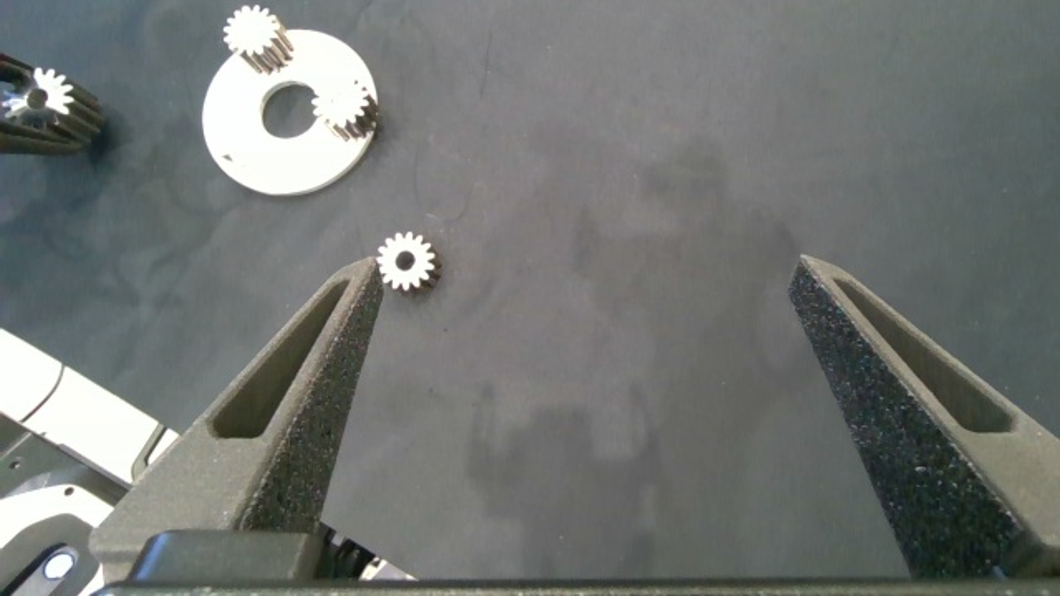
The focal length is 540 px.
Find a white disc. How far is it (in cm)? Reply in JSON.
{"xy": [282, 166], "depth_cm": 41.7}
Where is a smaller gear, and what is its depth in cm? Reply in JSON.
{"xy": [406, 259], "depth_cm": 39.0}
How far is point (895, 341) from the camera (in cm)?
9.7
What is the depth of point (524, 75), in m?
0.43
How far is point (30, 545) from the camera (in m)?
0.41
